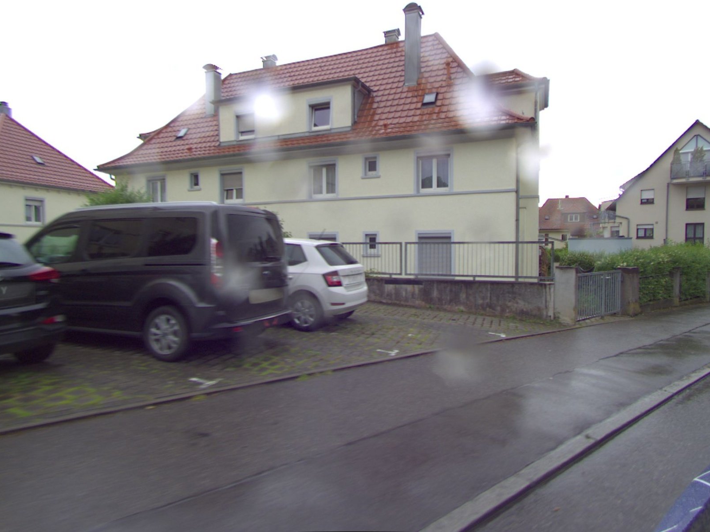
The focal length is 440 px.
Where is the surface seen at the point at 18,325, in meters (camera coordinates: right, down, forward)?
(-3.11, 0.53, 4.08)

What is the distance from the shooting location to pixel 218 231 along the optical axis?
499cm

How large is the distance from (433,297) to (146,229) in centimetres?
702

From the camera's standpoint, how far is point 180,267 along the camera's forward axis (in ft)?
16.2

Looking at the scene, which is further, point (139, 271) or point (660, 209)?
point (660, 209)

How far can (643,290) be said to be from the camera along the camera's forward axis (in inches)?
463

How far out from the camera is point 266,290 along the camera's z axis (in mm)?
5540

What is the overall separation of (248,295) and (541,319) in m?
6.77

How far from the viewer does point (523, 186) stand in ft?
52.9

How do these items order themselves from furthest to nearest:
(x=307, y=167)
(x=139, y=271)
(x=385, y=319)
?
(x=307, y=167), (x=385, y=319), (x=139, y=271)

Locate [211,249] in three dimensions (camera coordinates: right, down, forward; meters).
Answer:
(-1.59, -0.18, 4.88)

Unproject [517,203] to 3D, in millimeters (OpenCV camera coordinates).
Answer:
(5258, -1956, 14222)

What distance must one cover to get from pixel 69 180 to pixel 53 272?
27928mm

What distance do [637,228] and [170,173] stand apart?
3588cm

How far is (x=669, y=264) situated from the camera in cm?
1278

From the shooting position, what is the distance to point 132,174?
2045 centimetres

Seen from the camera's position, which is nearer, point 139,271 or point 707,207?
point 139,271

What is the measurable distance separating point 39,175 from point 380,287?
81.6 ft

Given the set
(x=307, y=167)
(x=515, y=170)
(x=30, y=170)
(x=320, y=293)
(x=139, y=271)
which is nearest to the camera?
(x=139, y=271)

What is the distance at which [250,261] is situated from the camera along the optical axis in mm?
5238

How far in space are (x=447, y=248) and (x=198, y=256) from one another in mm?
11238

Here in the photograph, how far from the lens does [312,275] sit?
7105 mm

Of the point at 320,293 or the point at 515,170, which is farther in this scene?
the point at 515,170
